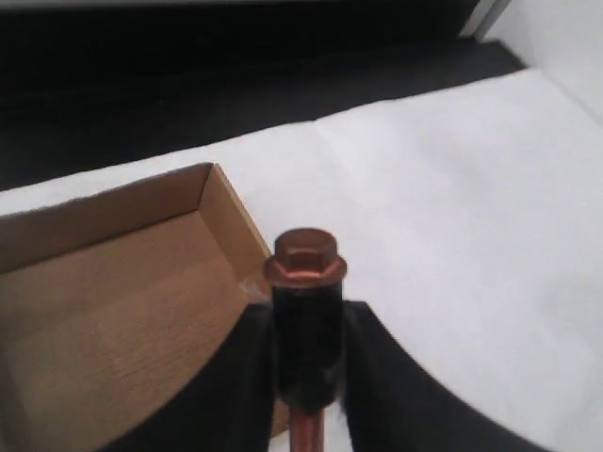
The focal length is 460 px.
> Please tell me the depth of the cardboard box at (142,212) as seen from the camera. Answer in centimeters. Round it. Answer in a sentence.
The distance between the lens and the cardboard box at (142,212) is 27 centimeters.
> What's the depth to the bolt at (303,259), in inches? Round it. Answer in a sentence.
From the lens, the bolt at (303,259) is about 4 inches away.
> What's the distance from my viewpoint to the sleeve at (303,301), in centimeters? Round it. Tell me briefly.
The sleeve at (303,301) is at a depth of 10 centimeters.
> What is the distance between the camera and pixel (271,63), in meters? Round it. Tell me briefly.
The distance from the camera to pixel (271,63) is 0.39 meters.
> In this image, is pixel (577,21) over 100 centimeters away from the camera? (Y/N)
N
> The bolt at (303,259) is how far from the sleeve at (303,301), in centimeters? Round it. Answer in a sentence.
In the real scene, the sleeve at (303,301) and the bolt at (303,259) are separated by 1 centimeter, point to point.
